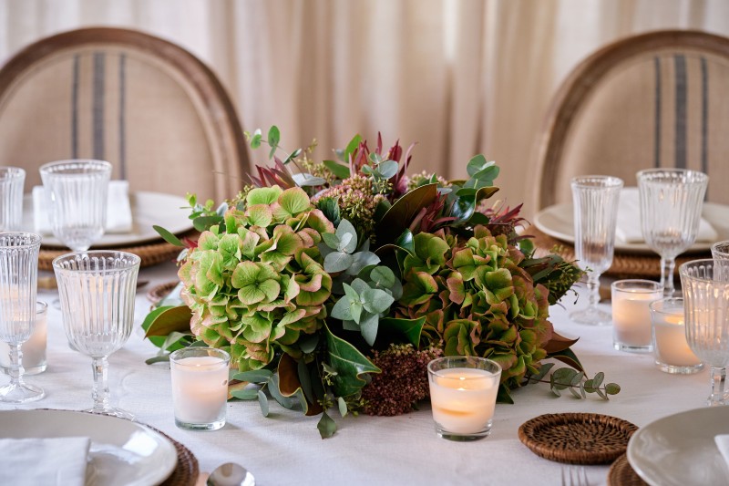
Before I do anything, I need to know how wide the clear wine glass at 98,311 is. I need it in metres. Digits only.
Answer:
0.07
Would you mind estimating how wide the green foliage arrangement is? I need it in metres. Digits only.
Answer:
0.40
From the camera, how far is the woven rattan placemat at 618,259? I need it in metres. Digits only.
Answer:
1.99
Who is nearer to the camera, the seeded eucalyptus sprig at 574,382 or the white dinner plate at 139,215?
Answer:
seeded eucalyptus sprig
How long is the clear wine glass at 98,311 please? I need it in metres. Digits only.
Answer:
0.17
